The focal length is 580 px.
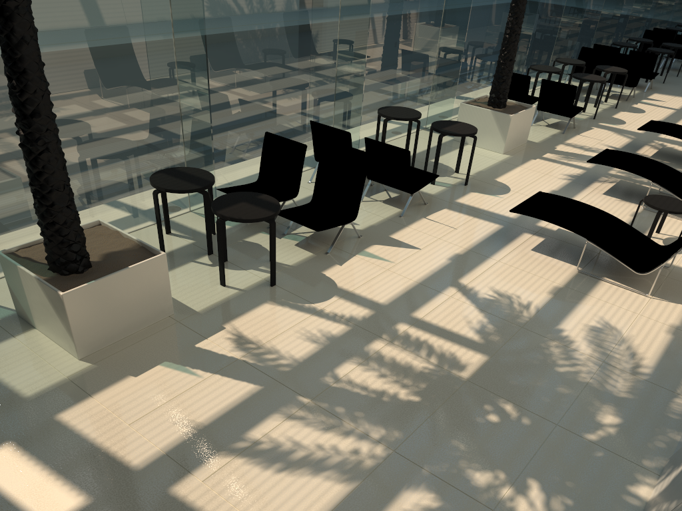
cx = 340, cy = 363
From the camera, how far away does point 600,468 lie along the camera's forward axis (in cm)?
433

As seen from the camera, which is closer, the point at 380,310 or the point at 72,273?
the point at 72,273

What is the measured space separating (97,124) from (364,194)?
3.50 m

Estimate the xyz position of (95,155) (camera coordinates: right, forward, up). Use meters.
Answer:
(-2.57, 6.07, 2.18)

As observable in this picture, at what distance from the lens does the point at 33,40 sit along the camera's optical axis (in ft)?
12.7

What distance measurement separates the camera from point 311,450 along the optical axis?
4.27 m

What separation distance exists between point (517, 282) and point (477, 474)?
9.97 feet

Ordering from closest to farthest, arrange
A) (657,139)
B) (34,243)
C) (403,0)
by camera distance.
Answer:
(34,243)
(403,0)
(657,139)

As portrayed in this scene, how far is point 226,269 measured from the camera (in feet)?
20.7

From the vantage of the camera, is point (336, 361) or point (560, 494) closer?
point (560, 494)

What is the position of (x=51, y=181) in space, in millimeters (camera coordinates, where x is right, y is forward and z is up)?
(-2167, 4349, 1365)

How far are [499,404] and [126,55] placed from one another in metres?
5.02

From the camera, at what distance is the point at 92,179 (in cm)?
616

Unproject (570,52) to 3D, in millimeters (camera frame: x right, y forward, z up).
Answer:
(5528, 13991, 7506)

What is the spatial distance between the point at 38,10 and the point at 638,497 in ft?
20.7

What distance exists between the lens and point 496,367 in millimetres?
5226

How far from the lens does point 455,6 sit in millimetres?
9703

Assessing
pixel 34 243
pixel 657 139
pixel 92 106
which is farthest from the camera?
pixel 657 139

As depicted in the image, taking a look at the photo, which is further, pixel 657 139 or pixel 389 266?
pixel 657 139

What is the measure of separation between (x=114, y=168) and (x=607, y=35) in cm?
1516

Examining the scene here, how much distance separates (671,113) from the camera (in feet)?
43.9

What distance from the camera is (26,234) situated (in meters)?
5.85

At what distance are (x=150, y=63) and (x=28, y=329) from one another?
3106 mm
